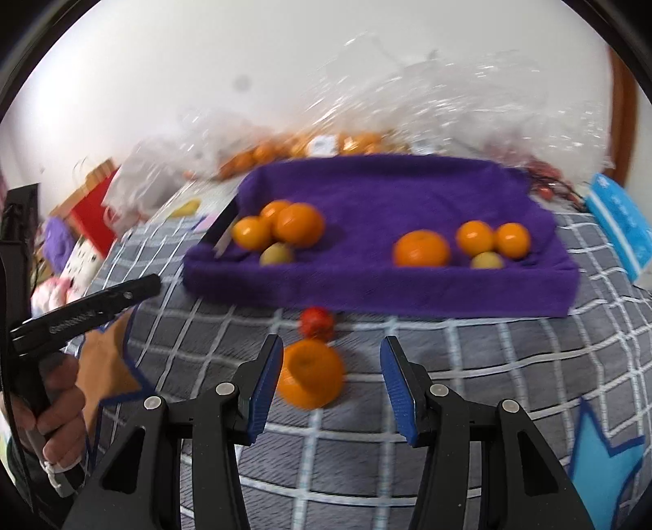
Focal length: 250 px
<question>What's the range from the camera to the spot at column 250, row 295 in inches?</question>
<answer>7.4</answer>
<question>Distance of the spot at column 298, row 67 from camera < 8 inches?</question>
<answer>No</answer>
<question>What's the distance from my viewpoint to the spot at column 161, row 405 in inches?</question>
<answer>2.4</answer>
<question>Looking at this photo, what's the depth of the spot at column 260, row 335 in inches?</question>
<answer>6.9</answer>
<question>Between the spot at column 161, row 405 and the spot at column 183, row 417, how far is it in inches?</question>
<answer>0.3</answer>
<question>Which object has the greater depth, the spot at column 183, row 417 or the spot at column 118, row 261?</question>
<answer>spot at column 118, row 261</answer>
